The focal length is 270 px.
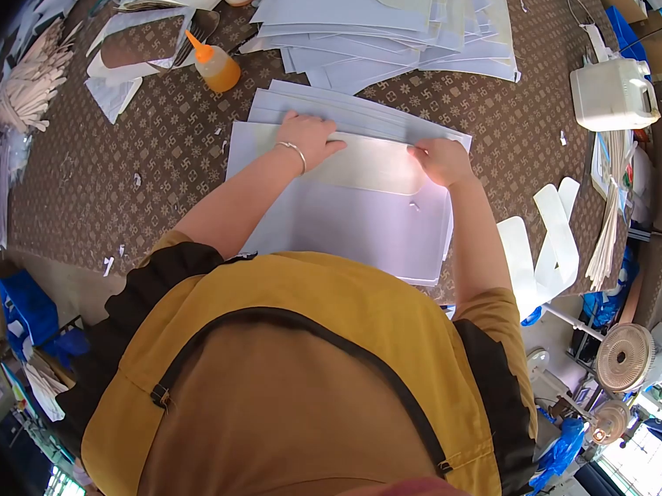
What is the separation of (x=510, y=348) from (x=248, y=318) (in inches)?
10.72

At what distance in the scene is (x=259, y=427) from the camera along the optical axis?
0.145 m

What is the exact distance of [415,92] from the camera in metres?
0.453

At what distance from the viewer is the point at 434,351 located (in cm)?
21.8

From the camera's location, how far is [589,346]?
1.340 metres

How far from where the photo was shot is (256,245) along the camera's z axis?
524mm

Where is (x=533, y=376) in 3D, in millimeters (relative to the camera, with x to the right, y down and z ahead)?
(1572, 1066, 1508)

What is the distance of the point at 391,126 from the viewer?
45.9 cm

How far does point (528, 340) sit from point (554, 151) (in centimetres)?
163.9

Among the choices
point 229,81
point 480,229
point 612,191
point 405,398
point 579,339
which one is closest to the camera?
point 405,398

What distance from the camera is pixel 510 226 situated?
20.82 inches

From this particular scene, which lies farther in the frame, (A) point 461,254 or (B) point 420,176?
(B) point 420,176

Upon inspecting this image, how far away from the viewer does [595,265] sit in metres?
0.578

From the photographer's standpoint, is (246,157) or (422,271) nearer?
(246,157)

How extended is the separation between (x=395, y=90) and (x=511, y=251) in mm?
460

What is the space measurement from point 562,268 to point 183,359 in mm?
870

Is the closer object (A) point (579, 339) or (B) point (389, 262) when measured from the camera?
(B) point (389, 262)

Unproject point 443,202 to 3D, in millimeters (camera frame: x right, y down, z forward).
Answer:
(220, -88, 490)

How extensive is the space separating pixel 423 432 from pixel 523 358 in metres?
0.166

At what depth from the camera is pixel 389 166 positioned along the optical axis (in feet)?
1.516

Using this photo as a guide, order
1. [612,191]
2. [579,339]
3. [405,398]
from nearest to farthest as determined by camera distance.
[405,398] < [612,191] < [579,339]

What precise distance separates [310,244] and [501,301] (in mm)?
340

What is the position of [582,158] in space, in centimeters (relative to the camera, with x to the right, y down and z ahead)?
(73.2, -26.4, 49.8)
